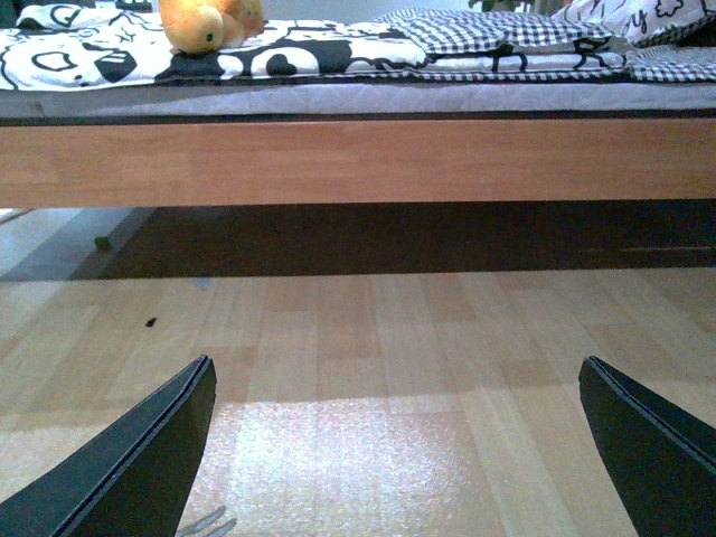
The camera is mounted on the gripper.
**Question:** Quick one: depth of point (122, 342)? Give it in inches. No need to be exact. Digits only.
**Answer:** 36

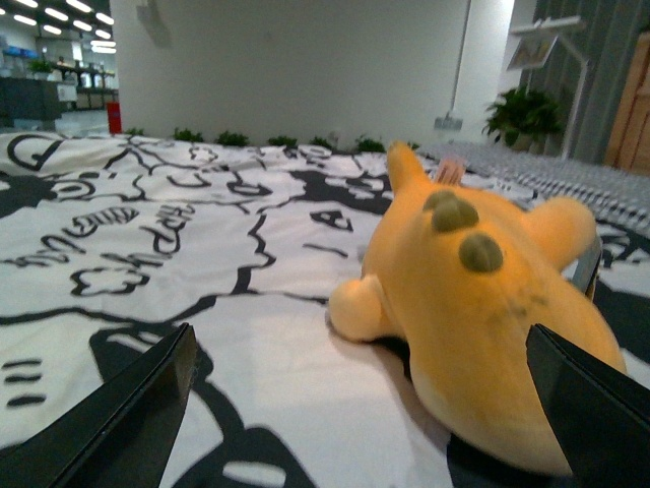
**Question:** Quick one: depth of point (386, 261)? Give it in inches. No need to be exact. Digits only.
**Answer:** 10

